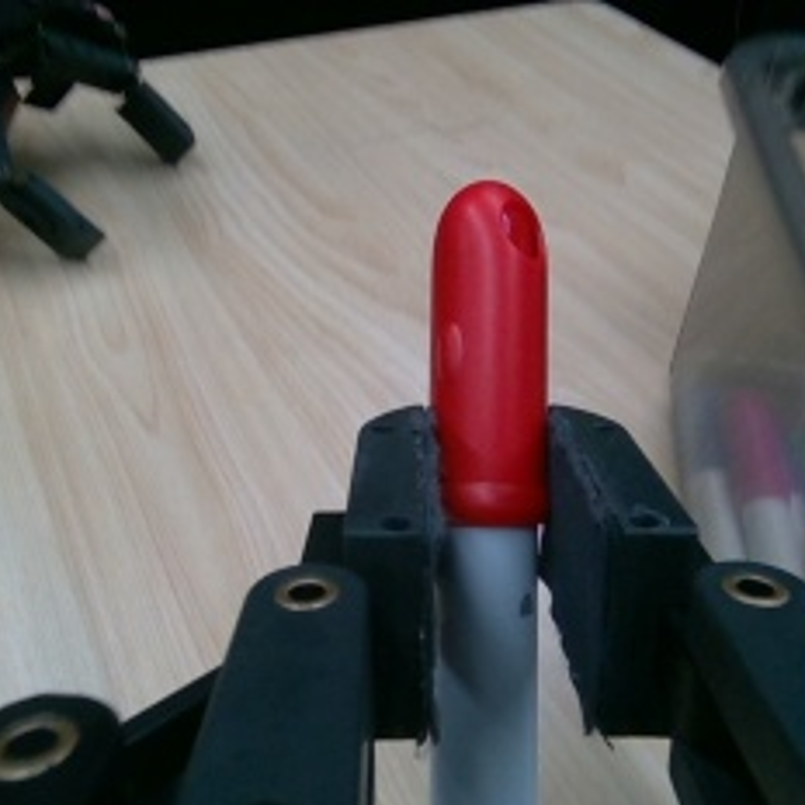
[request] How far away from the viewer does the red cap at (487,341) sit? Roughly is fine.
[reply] 10 centimeters.
